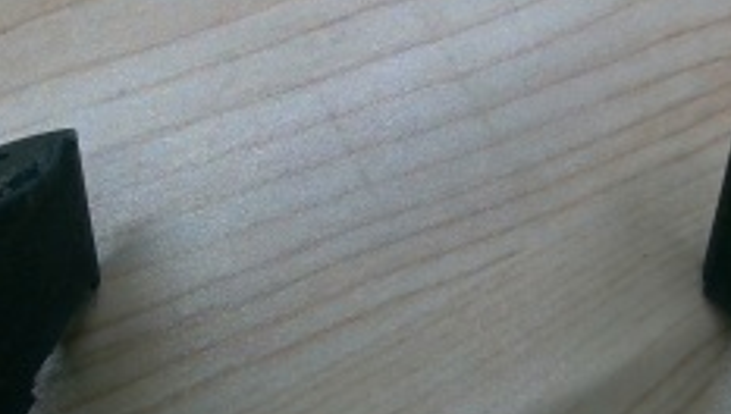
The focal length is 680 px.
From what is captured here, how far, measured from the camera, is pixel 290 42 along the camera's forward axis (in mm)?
112

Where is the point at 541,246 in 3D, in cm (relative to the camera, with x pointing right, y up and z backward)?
(2.6, -0.6, -10.0)

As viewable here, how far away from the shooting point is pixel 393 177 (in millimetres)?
103

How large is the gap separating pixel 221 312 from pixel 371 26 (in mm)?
53

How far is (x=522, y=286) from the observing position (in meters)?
0.098

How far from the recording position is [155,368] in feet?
0.304

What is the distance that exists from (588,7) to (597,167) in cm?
3.0

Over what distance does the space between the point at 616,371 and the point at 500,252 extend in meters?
0.022

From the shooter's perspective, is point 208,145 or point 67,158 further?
point 208,145

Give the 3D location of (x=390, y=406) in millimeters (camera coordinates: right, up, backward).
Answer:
(3, -26, -92)

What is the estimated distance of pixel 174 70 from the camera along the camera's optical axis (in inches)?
4.29

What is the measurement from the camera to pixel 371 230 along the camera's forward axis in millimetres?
100

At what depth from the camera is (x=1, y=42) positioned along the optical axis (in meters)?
0.110

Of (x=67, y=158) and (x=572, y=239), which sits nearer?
(x=67, y=158)

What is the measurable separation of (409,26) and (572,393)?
0.062 metres

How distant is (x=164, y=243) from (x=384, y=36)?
0.160 ft

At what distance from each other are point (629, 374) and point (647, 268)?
1.6 cm

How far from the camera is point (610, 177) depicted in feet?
0.342

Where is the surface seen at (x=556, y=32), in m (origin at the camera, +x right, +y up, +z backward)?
(0.032, 0.029, -0.114)

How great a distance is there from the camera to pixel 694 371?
0.094m
